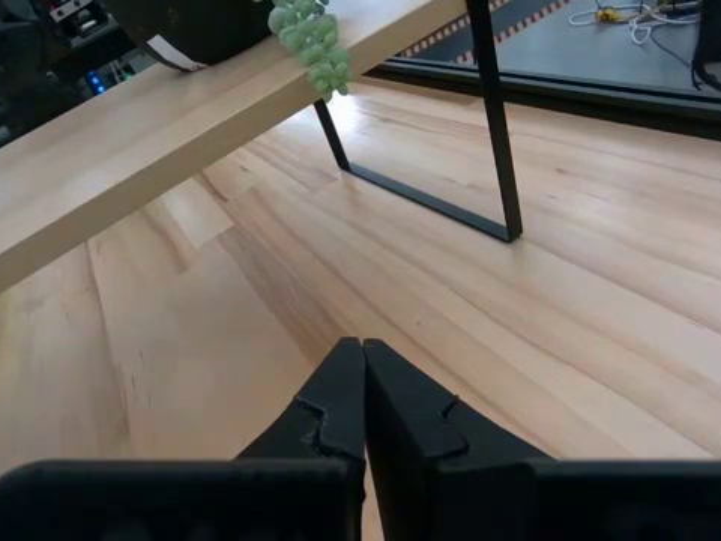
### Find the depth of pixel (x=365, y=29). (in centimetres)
20.6 centimetres

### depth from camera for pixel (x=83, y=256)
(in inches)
18.9 inches

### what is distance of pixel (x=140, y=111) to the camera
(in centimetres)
23.8 centimetres

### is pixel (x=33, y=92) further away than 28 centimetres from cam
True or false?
true

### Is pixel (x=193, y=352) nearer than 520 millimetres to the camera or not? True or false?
true

